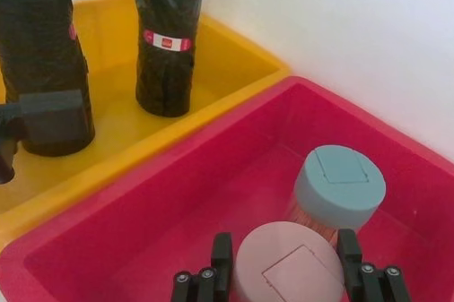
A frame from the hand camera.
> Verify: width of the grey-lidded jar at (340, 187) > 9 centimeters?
no
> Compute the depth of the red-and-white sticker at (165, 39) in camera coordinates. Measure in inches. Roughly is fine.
Maybe 10 inches.
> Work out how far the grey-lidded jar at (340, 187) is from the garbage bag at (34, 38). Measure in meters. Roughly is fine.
It's about 0.18 meters.
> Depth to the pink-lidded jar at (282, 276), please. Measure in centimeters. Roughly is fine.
Maybe 14 centimeters.
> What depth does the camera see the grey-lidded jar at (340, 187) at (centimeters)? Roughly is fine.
The camera is 18 centimeters from the grey-lidded jar at (340, 187).
